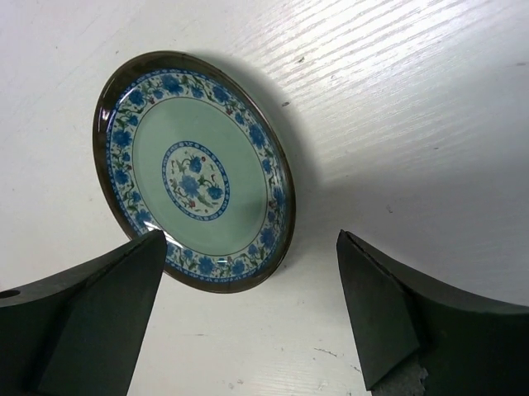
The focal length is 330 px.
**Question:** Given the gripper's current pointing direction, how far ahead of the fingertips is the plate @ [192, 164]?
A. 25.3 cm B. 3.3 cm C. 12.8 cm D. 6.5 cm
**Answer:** D.

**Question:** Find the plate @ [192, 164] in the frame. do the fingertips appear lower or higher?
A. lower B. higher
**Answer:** A.

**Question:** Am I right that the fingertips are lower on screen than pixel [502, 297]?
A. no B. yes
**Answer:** A.

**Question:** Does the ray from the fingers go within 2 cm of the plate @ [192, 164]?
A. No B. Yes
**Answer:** A.

